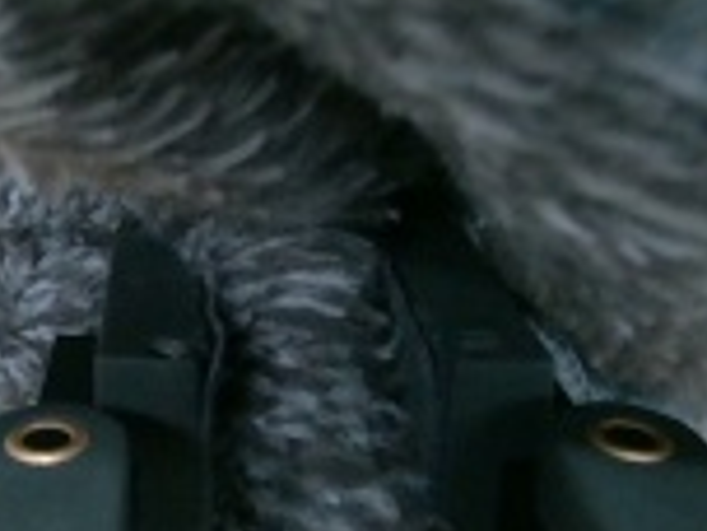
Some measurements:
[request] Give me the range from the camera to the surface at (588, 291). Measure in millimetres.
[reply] 91 millimetres.
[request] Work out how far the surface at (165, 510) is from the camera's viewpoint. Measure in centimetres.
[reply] 7.6 centimetres.
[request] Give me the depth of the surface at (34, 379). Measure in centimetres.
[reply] 9.1 centimetres.
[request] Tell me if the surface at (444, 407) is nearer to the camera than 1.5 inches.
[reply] No.
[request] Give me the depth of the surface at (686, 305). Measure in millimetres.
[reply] 89 millimetres.
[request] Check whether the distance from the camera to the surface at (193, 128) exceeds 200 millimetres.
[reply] No.
